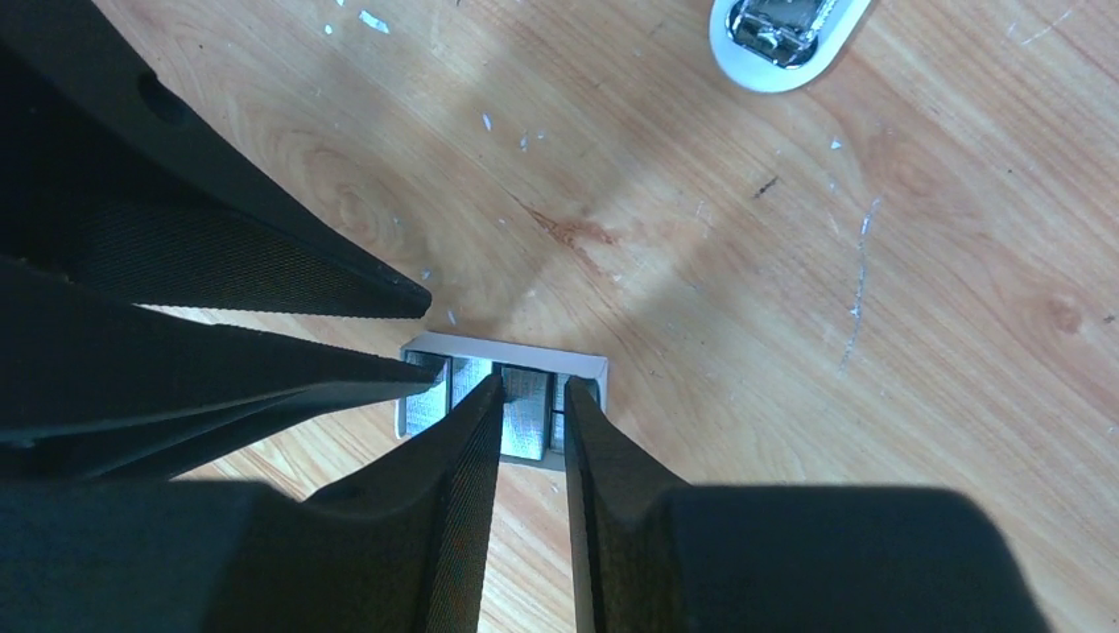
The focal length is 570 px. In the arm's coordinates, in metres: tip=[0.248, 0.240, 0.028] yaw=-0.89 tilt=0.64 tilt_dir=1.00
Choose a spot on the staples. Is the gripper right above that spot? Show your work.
Staples: pixel (531, 412)
Where the gripper would land: (532, 386)
Offset right in the image ≈ 0.000 m
Offset up in the image ≈ -0.008 m
Image right, in the arm's axes = (cos(yaw), sin(yaw)) = (cos(-0.89), sin(-0.89)) = (0.629, -0.777)
Image up, in the arm's axes = (-sin(yaw), cos(yaw)) = (0.777, 0.629)
Move = offset right × image right + offset up × image up = 0.000 × (0.629, -0.777) + (-0.008) × (0.777, 0.629) = (-0.006, -0.005) m
Target = tip + move = (0.248, 0.240) + (-0.006, -0.005) = (0.242, 0.235) m
Length of the move = √((-0.006)² + (-0.005)²) = 0.008 m
Lined up (within 0.02 m)? 0.008 < 0.02, so yes
